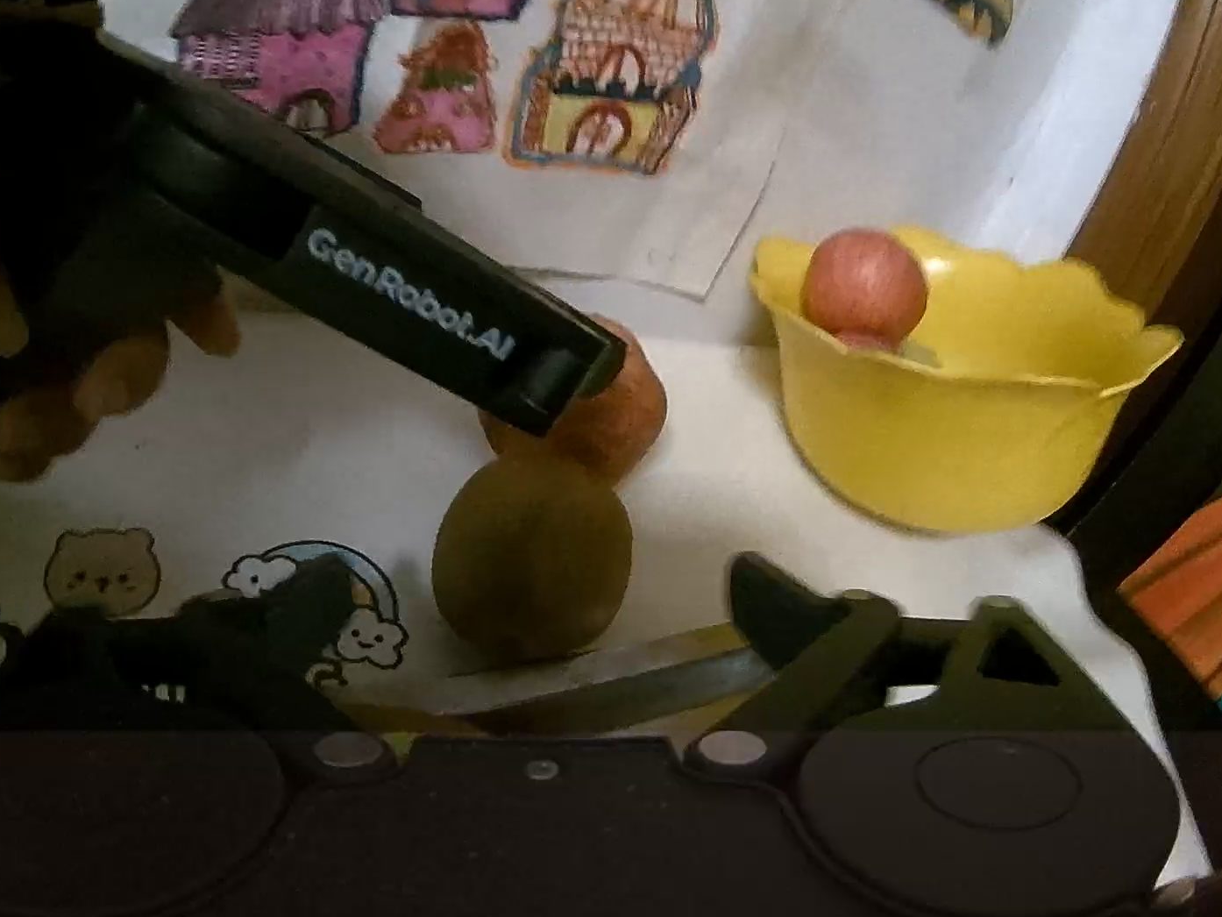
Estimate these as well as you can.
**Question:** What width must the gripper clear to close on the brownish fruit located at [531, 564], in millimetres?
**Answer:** 54 mm.

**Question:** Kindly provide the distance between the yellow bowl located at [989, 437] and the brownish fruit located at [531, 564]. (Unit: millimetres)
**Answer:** 168 mm.

